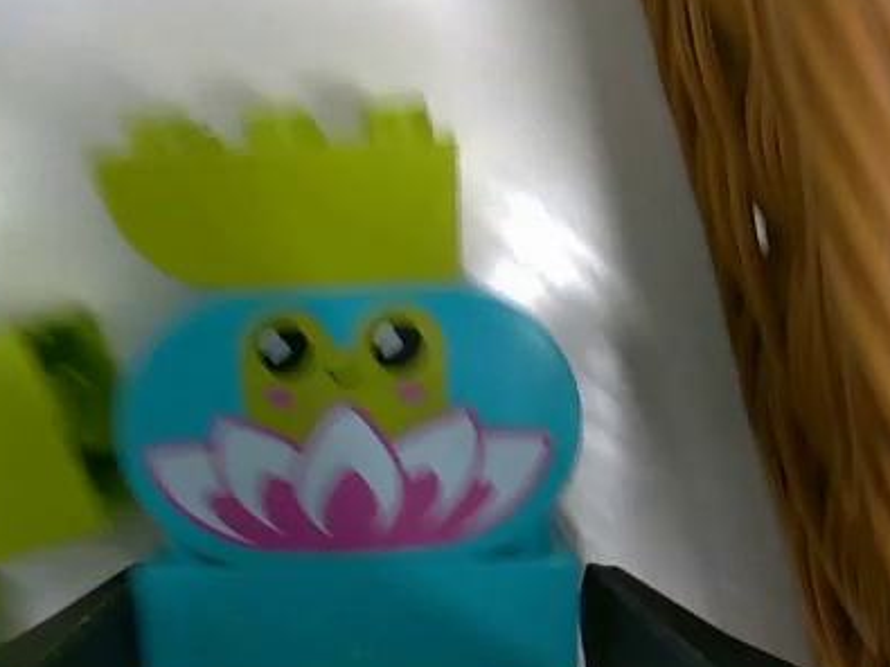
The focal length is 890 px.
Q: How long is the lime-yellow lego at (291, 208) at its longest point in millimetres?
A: Approximately 46 millimeters.
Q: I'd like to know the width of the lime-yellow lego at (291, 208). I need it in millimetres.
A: Approximately 23 millimeters.
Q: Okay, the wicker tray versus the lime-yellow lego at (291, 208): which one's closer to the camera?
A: The wicker tray.
